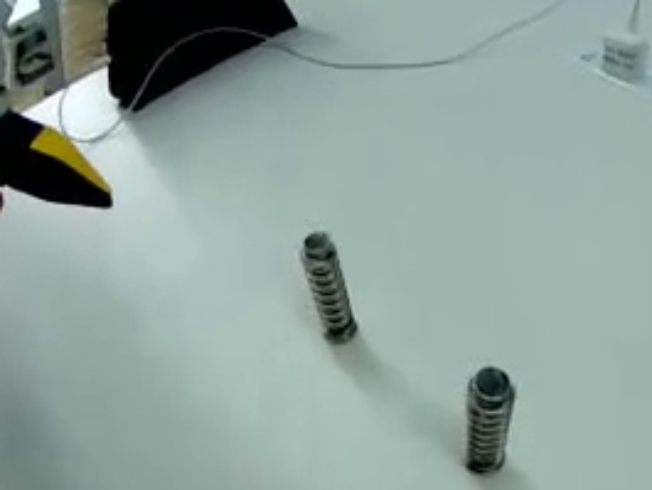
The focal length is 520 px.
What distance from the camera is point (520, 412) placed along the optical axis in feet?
0.633

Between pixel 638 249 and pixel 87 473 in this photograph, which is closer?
pixel 87 473

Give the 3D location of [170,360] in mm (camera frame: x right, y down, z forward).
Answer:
(-80, 56, 250)

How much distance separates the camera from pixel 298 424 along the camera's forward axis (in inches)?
8.28

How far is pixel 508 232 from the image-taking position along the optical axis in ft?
0.888

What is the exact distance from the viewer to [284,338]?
246 millimetres

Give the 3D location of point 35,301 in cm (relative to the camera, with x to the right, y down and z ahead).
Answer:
(-19.7, 3.2, 30.8)

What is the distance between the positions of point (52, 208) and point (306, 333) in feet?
0.906

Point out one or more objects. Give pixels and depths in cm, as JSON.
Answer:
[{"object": "table", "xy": [227, 180], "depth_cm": 35.9}]

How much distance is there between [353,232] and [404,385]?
0.105 meters

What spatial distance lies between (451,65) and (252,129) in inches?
7.35

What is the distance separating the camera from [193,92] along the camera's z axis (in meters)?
0.497

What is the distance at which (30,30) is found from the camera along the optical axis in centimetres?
168.0

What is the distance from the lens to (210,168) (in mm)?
377

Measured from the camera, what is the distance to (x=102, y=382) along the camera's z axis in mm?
248

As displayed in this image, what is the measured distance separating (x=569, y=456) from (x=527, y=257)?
4.45 inches

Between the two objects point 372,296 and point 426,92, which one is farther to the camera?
point 426,92

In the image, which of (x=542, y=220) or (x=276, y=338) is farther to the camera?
(x=542, y=220)
